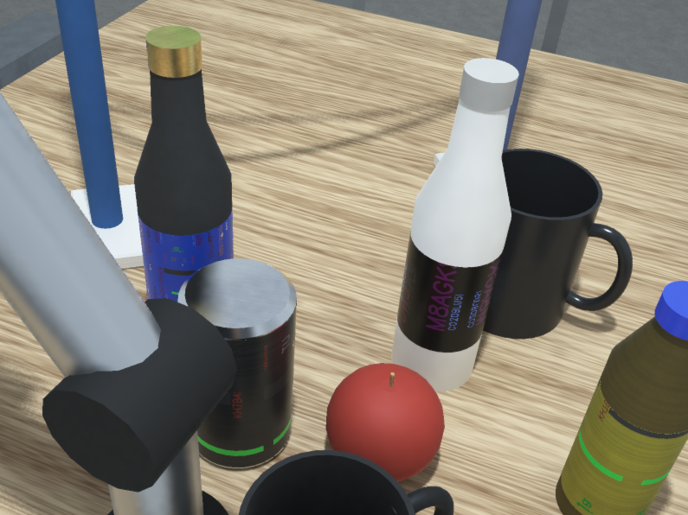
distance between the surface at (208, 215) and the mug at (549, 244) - 232 millimeters
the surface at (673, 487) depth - 509 millimeters
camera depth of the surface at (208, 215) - 487 millimeters
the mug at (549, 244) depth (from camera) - 546 millimeters
